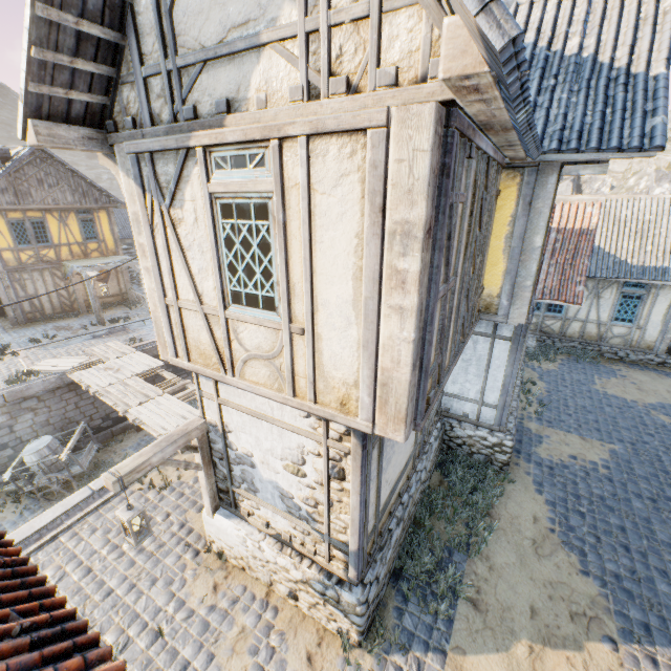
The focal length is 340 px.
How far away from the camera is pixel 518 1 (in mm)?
6688

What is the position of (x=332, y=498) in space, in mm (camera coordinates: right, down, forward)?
(-37, 2276, 4684)

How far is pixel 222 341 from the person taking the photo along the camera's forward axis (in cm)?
444

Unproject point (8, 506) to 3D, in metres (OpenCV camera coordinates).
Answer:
(-11.07, 5.81, 11.37)

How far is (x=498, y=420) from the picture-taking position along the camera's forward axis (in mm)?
8234

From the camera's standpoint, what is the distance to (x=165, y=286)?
4672 millimetres

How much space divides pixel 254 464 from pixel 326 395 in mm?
2405

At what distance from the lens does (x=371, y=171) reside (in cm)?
271

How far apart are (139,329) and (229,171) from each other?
666 inches

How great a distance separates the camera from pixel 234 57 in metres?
3.15

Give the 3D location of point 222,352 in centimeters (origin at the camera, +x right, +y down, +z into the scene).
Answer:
(-152, 23, 452)

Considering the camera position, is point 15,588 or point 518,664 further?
point 518,664

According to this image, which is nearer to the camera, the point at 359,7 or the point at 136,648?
the point at 359,7

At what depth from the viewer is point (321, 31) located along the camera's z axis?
266cm

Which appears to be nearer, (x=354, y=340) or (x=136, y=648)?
(x=354, y=340)

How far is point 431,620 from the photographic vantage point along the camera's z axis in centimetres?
548

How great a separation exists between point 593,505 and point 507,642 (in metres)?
3.98

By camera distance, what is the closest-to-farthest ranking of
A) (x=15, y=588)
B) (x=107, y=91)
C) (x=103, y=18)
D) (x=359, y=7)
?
(x=359, y=7) → (x=15, y=588) → (x=103, y=18) → (x=107, y=91)

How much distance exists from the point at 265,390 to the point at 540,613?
5945 millimetres

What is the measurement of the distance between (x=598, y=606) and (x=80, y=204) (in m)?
25.8

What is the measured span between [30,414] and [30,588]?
1289 cm

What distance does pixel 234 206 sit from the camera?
3.59 m

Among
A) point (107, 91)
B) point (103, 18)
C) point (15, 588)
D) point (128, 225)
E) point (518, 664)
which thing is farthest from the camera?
point (128, 225)
